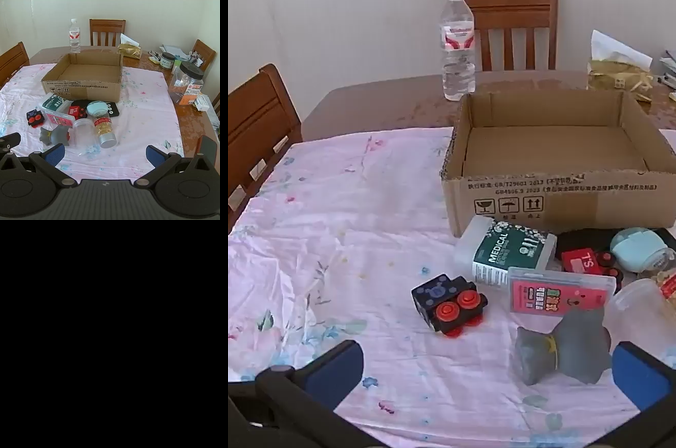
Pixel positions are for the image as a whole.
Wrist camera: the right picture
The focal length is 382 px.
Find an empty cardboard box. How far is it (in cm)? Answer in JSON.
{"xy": [564, 176], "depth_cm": 35.1}
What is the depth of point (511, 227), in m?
0.356
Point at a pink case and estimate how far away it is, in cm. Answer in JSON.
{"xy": [557, 292], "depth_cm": 30.3}
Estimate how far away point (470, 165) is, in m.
0.487
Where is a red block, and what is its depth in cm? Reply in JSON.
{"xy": [579, 262], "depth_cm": 34.0}
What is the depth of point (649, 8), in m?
1.179
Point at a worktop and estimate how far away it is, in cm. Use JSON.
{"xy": [370, 107], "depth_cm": 69.4}
